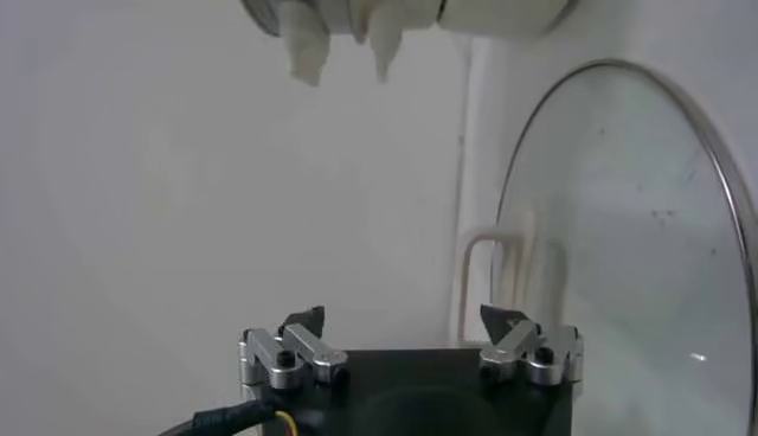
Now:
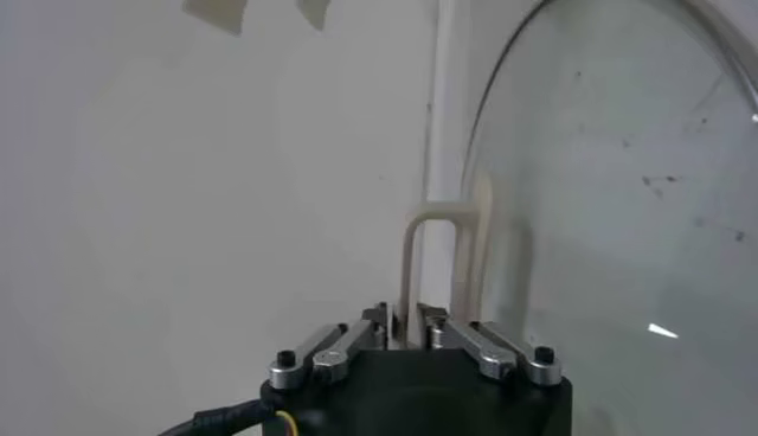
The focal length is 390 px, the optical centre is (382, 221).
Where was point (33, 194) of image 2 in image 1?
[110, 218]
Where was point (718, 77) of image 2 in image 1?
[696, 148]
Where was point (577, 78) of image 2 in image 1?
[600, 135]
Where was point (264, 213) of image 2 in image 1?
[310, 236]
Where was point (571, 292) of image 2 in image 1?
[599, 297]
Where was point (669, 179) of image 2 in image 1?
[669, 214]
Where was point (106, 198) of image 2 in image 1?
[171, 221]
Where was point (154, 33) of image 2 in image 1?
[220, 78]
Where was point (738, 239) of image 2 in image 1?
[712, 254]
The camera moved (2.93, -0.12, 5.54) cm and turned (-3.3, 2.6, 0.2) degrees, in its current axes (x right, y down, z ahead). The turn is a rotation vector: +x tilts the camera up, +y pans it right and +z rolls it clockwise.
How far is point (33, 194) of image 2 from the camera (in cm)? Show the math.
Match in image 1: (110, 218)
Lens distortion: small
With the camera's turn undone = (110, 218) rotated by (3.3, -2.6, -0.2) degrees = (82, 196)
Parallax in x = 82 - 33 = 49 px
Pixels from centre = 82 - 382 = -300 px
Depth = (focal length × move right - pixels from centre × move ahead) / parallax = (390 × 2.93 - (-300) × 5.54) / 49 = (1142.7 - (-1662)) / 49 = 2804.7 / 49 = 57.2 cm
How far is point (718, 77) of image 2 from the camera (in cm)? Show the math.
Match in image 1: (696, 148)
Lens distortion: small
With the camera's turn undone = (696, 148) rotated by (3.3, -2.6, -0.2) degrees = (671, 126)
Parallax in y = 126 - 77 = 49 px
Pixels from centre = 126 - 221 = -95 px
Depth = (focal length × move down - pixels from centre × move ahead) / parallax = (390 × (-0.12) - (-95) × 5.54) / 49 = (-46.8 - (-526.3)) / 49 = 479.5 / 49 = 9.8 cm
